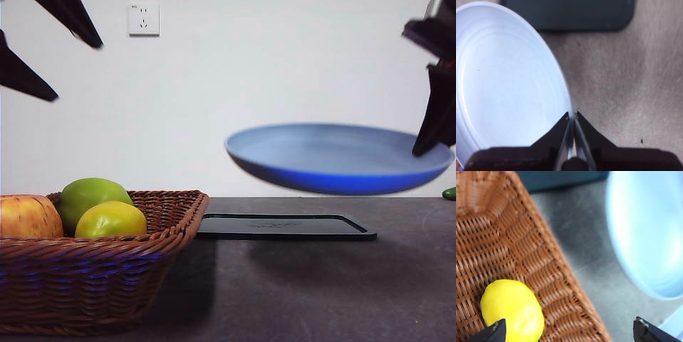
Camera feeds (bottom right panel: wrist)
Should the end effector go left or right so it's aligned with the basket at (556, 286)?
Hmm, left.
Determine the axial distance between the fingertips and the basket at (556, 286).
6.1 in.
